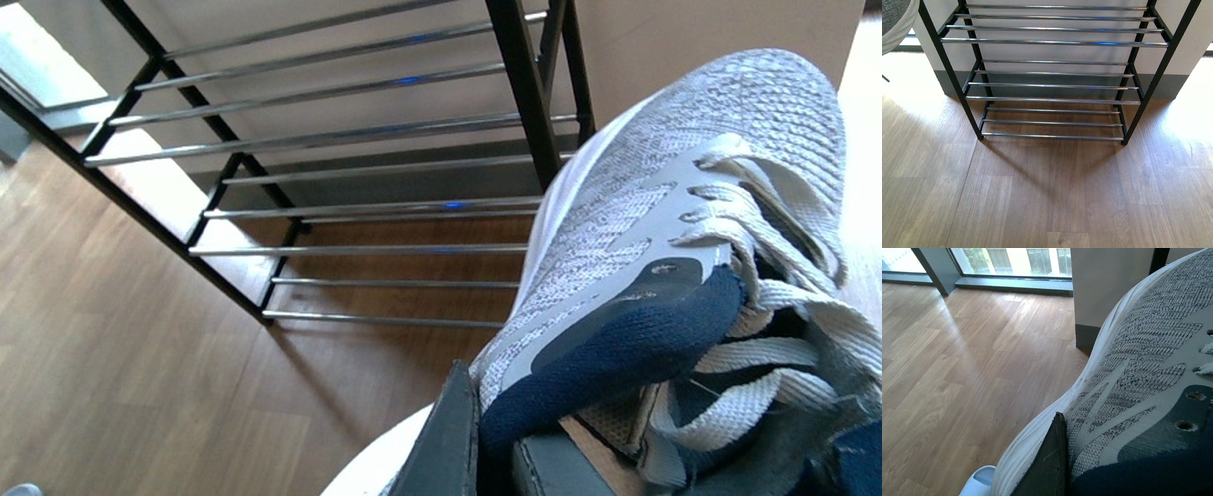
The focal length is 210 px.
The distance from the camera to the grey knit sneaker at (x=1130, y=372) is 0.089 m.
The vector from the spot at pixel (x=1008, y=305) to the grey knit sneaker at (x=1130, y=372) has a length of 1.162 m.
Along the depth axis, the spot at pixel (x=1008, y=305) lies beyond the spot at pixel (x=1032, y=467) by 1.088 m.
The spot at pixel (x=958, y=436) and the spot at pixel (x=1065, y=274) are 0.951 m apart.
The camera depth at the spot at pixel (x=1037, y=344) is 0.902 m.
The picture puts the spot at pixel (x=1087, y=484) at a depth of 0.063 m.
In the comparison between the spot at pixel (x=944, y=421) and the spot at pixel (x=1065, y=274), the closer to the camera is the spot at pixel (x=944, y=421).
